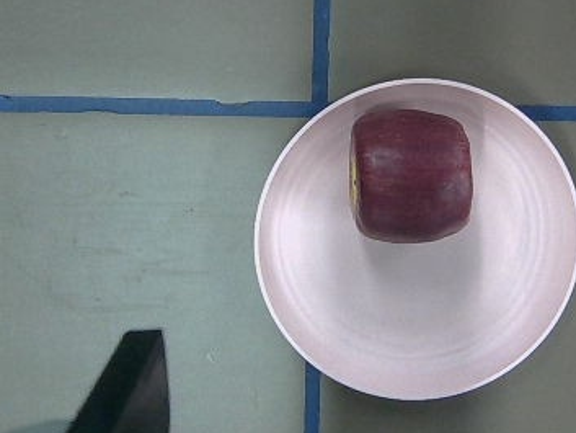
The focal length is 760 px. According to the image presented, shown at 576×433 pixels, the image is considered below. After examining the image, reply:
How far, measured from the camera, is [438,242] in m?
0.48

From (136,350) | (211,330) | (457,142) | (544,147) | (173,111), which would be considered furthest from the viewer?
(211,330)

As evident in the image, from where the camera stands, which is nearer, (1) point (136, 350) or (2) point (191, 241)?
(1) point (136, 350)

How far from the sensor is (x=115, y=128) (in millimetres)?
472

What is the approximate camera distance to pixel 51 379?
0.51m

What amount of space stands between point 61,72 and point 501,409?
0.35 metres

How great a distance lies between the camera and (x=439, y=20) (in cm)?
45.0

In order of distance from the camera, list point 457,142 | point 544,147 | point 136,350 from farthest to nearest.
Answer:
point 544,147, point 457,142, point 136,350

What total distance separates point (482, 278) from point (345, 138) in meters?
0.13

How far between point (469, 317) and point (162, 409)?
369 mm

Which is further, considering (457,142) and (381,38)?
(381,38)

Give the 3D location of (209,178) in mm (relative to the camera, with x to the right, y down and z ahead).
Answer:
(-48, -23, 477)

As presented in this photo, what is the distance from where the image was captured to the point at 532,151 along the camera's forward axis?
445 millimetres

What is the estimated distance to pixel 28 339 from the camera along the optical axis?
505 mm

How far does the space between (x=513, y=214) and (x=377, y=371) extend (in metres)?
0.13

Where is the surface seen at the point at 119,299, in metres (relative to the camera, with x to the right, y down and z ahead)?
(-0.106, 0.052, 0.497)

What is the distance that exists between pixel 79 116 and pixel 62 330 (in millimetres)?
138

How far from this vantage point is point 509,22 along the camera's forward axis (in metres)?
0.45

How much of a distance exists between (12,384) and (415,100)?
31.5cm

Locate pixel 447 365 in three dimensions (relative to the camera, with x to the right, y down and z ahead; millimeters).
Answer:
(102, 94, 487)

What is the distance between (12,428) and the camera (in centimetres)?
52.0

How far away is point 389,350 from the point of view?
492mm
